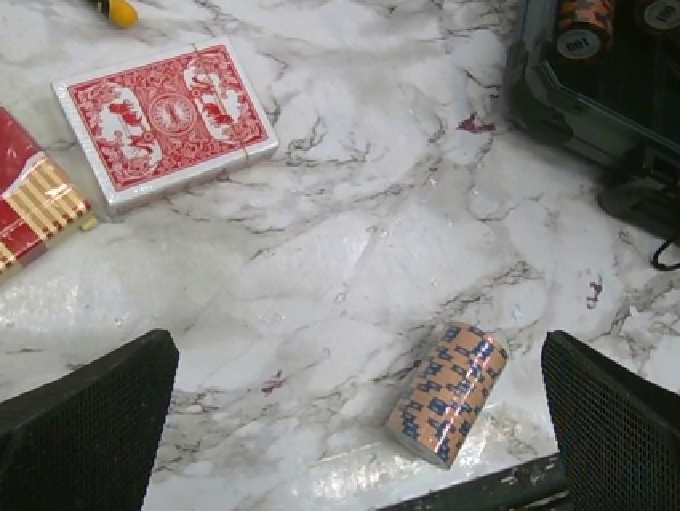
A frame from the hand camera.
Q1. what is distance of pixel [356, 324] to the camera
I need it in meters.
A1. 0.345

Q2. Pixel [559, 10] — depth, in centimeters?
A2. 38.1

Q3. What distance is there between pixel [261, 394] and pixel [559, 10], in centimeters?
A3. 29.0

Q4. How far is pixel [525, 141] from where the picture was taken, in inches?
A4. 16.0

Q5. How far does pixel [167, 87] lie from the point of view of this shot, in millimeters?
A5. 318

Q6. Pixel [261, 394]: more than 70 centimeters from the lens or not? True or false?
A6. False.

